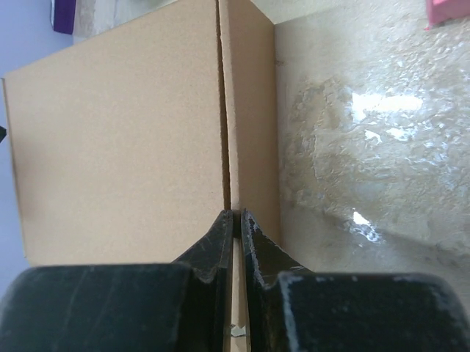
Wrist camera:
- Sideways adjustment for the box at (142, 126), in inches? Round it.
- 2 inches to the left or so.
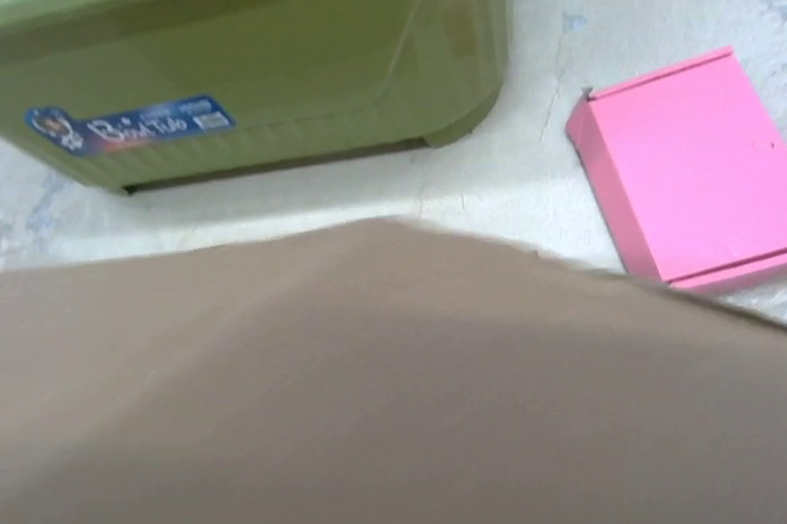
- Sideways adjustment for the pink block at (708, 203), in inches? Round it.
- 6 inches to the right or so.
